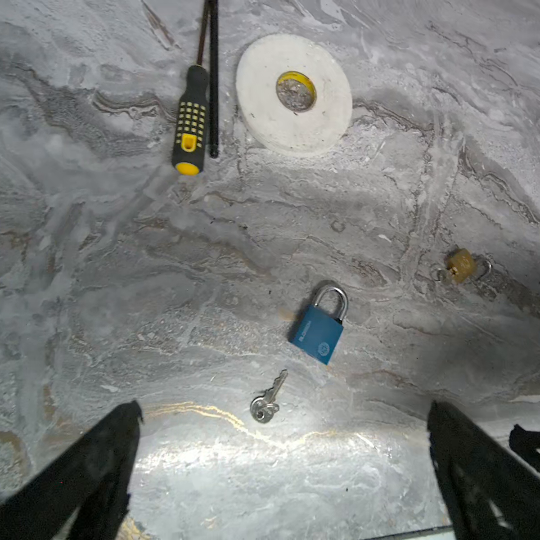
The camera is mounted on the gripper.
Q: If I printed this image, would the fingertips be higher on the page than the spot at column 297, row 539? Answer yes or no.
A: Yes
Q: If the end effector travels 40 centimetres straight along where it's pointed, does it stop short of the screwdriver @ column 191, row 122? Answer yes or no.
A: No
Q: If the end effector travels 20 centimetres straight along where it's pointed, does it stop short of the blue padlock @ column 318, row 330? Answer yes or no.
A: No
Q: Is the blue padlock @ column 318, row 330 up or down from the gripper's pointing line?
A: Down
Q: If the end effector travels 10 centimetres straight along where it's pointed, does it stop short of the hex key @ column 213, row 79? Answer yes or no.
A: Yes
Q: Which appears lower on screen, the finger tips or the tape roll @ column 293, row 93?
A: The finger tips
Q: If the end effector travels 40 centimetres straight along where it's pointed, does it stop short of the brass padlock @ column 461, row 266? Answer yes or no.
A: No
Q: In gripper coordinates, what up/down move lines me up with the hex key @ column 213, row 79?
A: Up by 9.6 centimetres
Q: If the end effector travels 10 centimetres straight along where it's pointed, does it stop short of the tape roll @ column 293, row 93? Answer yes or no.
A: Yes
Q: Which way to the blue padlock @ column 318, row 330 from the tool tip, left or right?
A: Right
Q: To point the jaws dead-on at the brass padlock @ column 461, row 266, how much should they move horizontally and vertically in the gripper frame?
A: Right by 18.1 centimetres / down by 6.1 centimetres
